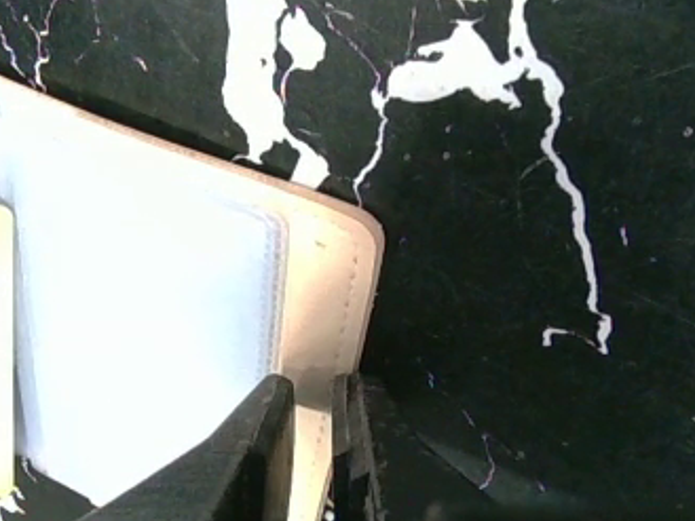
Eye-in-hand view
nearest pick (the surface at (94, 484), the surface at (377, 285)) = surface at (377, 285)
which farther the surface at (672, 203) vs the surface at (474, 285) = surface at (474, 285)
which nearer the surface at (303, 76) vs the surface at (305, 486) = surface at (303, 76)
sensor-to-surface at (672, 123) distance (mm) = 104
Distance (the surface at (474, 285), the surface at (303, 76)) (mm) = 41
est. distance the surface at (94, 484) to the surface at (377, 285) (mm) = 100
